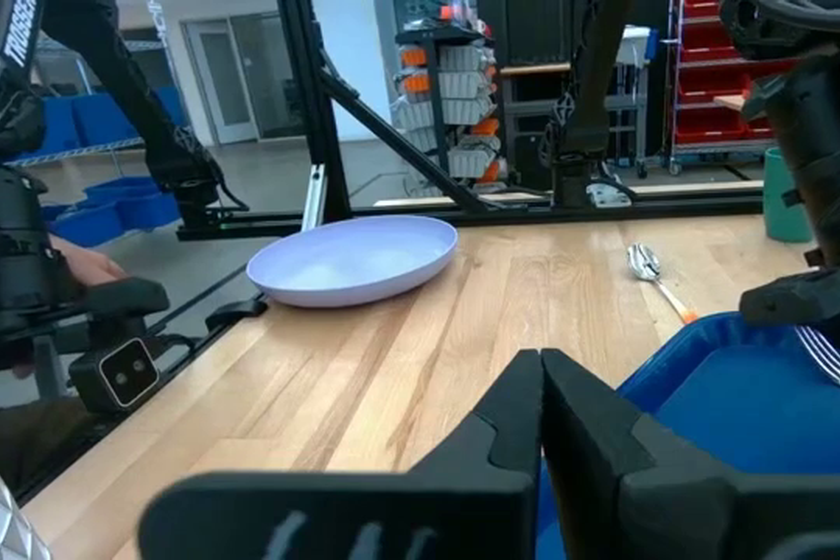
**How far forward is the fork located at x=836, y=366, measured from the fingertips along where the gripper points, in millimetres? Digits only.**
194

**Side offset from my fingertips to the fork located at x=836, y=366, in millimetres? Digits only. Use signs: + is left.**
-221

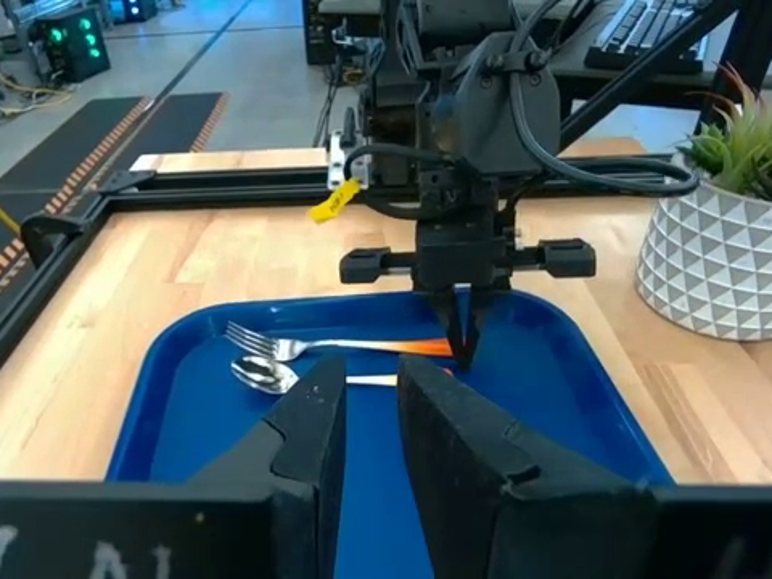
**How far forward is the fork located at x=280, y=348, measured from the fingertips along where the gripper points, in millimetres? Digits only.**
303

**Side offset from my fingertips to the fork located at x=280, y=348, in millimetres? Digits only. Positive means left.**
47

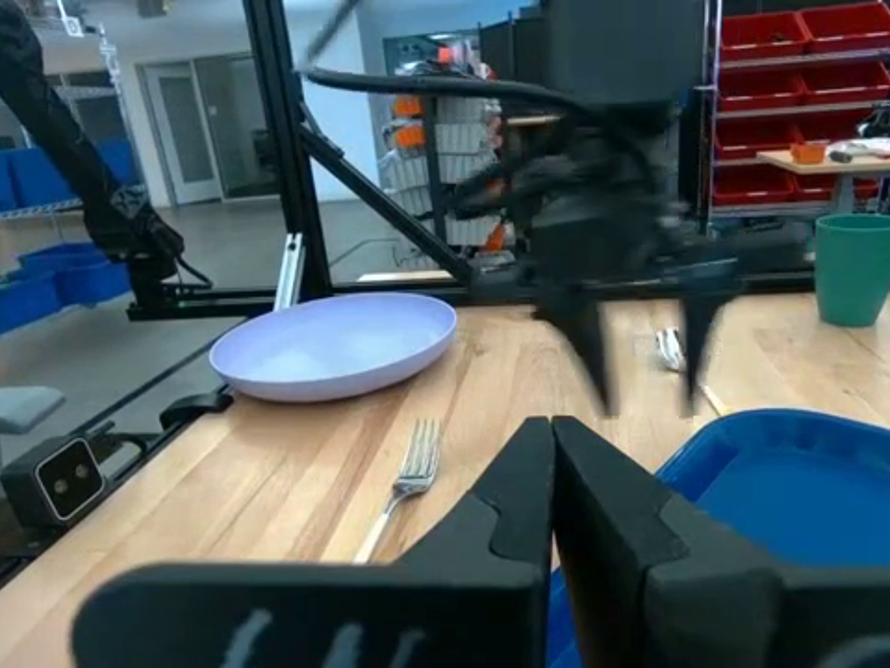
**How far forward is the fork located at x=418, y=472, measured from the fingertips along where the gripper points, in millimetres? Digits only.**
243

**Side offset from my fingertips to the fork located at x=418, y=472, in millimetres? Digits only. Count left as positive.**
57

